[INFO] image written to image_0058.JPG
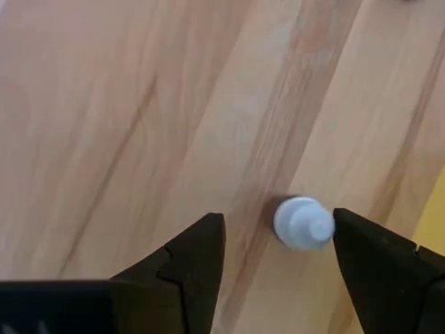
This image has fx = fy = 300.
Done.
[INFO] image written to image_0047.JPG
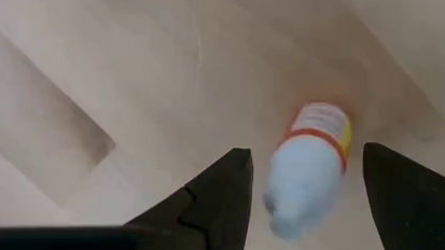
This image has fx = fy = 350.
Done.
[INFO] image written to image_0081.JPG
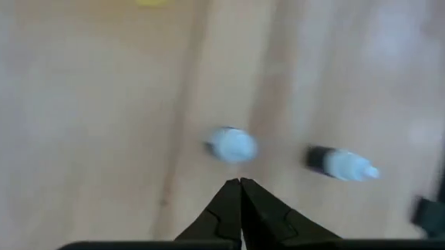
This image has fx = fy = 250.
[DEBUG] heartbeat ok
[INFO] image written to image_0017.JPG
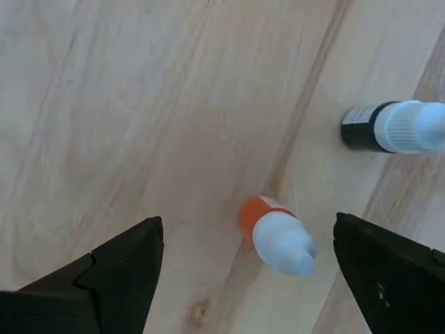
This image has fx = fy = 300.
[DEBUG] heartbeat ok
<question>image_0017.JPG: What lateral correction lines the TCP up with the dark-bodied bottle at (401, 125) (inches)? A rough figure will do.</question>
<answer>right by 2 in</answer>
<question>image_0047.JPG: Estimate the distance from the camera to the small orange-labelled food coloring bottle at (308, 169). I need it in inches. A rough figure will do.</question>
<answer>around 3 in</answer>
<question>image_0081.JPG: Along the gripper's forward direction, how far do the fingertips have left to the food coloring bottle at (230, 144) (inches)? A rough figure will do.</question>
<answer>around 1 in</answer>
